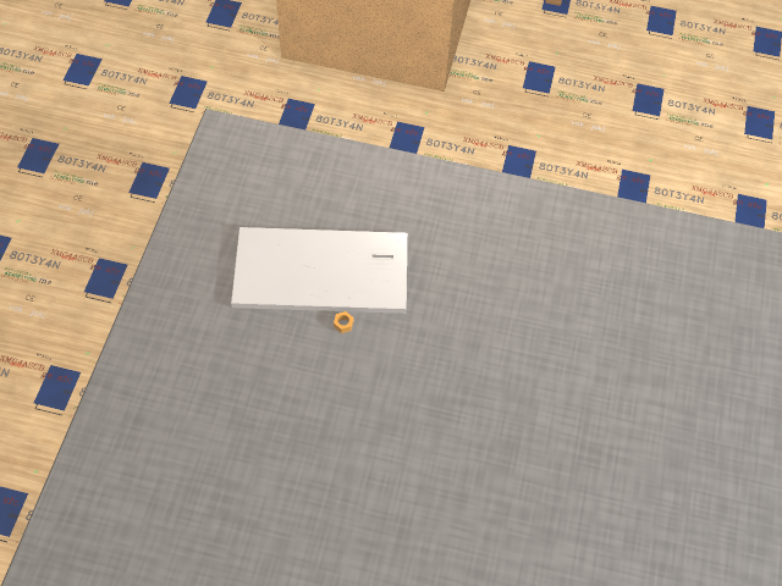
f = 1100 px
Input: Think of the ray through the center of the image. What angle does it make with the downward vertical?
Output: Approx. 30°.
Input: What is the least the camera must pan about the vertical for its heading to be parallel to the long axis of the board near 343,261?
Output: Approx. 89°.
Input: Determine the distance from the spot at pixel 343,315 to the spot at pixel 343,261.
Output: Approx. 5.6 cm.
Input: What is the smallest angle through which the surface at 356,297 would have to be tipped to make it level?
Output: Approx. 0°.
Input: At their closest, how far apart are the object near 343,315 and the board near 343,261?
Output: Approx. 0.4 cm.
